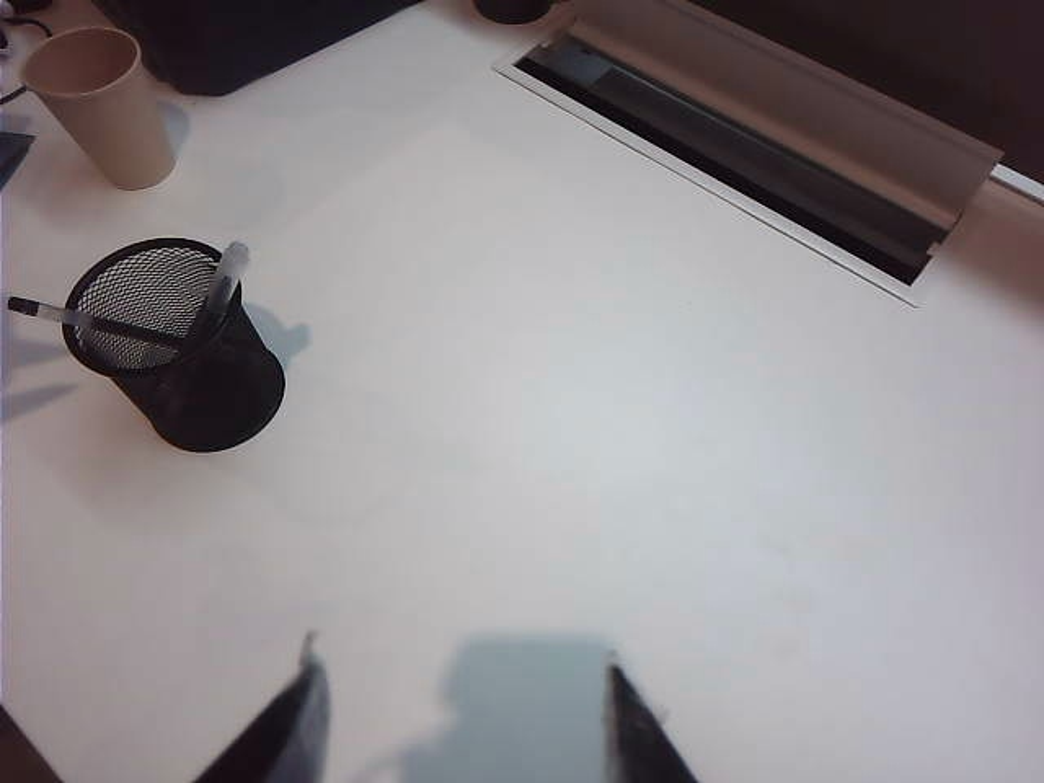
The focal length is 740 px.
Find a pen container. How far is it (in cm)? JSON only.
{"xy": [207, 392], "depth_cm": 40.7}
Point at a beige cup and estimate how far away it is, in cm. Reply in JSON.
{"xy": [85, 72], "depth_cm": 52.9}
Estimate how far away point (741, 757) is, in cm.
37.7
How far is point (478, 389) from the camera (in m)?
0.484
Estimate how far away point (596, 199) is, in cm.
57.0
